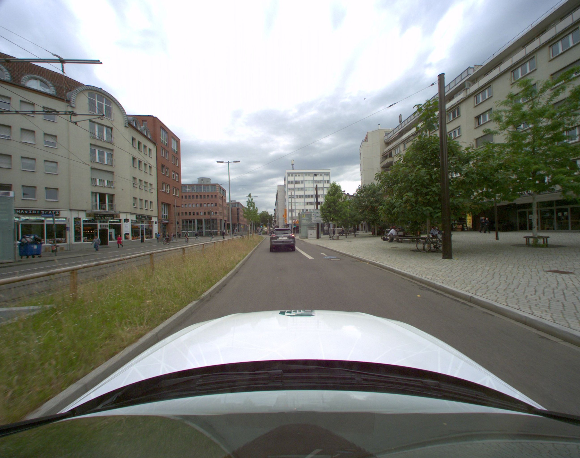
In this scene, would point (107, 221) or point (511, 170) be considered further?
point (107, 221)

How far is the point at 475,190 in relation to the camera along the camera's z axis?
508 inches

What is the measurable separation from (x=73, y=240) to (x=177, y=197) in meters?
22.3

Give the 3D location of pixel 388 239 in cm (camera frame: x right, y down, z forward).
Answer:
(923, 116, 2125)

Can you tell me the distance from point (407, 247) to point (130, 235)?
3448 centimetres

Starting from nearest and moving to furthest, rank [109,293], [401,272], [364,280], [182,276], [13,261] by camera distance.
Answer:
[109,293], [182,276], [364,280], [401,272], [13,261]

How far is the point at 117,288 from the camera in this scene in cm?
498

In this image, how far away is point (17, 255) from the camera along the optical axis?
1394 cm

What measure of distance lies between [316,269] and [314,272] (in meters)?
0.64

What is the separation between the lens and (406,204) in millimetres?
10947

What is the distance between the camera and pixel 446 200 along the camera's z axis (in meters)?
9.21

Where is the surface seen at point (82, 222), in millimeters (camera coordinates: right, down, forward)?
(-25262, -622, 25844)

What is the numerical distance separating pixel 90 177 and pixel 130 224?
720 cm

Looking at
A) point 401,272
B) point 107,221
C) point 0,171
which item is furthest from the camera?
point 107,221

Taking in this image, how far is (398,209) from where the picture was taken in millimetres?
10950

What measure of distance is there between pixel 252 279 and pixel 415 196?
9129 mm

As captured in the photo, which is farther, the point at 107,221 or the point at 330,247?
the point at 107,221

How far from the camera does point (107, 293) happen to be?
14.7 ft

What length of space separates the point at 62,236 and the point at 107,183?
10499mm

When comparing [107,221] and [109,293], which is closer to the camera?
[109,293]

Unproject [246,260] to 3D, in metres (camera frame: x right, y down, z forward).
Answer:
(-2.44, 1.67, 11.11)

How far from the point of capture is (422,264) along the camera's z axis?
818 centimetres

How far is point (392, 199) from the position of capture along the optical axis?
39.7 ft
